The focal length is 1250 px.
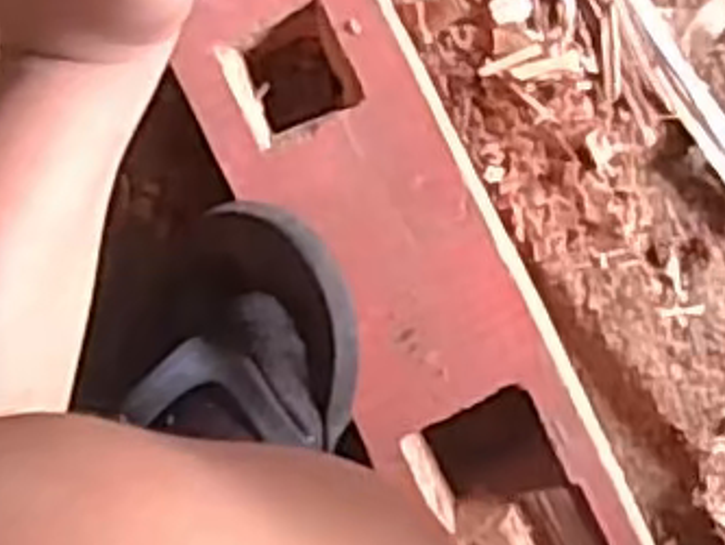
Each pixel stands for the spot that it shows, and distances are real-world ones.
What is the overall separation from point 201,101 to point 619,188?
8.12 inches

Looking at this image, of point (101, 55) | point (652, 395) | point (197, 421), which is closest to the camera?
point (101, 55)

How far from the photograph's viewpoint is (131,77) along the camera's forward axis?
38.2cm

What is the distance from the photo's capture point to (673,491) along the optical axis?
0.625 metres

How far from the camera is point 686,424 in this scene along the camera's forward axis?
611 millimetres

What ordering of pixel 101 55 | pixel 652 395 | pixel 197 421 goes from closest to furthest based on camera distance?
pixel 101 55 → pixel 197 421 → pixel 652 395

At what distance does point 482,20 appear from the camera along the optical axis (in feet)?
1.893

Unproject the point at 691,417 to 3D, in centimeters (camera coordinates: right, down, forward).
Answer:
(16.1, 7.1, 61.0)

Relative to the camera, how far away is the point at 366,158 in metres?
0.554

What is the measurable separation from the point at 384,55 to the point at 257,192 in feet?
0.269

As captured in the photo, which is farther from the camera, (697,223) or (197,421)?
(697,223)

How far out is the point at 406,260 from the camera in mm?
559

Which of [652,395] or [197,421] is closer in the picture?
[197,421]

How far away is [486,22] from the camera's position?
0.577 m

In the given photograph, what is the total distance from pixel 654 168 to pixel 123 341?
26.7 centimetres

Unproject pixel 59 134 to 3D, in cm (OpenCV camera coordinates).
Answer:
(-8.7, -4.0, 37.0)

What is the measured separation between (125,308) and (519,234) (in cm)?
18.7

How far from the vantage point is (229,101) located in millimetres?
553

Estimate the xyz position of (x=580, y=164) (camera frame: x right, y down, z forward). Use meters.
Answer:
(0.104, -0.051, 0.589)

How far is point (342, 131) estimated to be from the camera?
553 mm

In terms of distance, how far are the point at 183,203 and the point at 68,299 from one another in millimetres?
200

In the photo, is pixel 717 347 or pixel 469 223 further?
pixel 717 347

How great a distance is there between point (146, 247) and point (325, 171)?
3.82 inches
